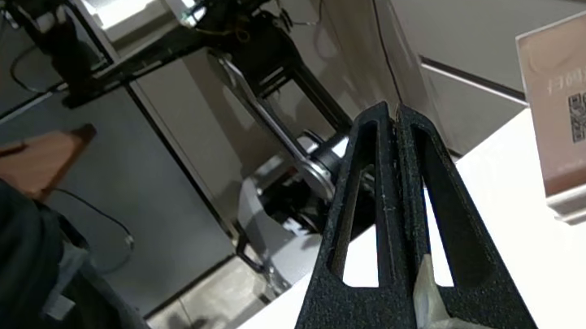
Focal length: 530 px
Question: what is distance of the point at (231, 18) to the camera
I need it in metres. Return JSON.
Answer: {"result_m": 1.124}

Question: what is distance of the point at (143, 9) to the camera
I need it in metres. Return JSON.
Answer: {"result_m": 1.395}

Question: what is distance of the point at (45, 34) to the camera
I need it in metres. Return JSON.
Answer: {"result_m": 1.044}

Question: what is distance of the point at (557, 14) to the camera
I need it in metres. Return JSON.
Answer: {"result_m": 0.893}

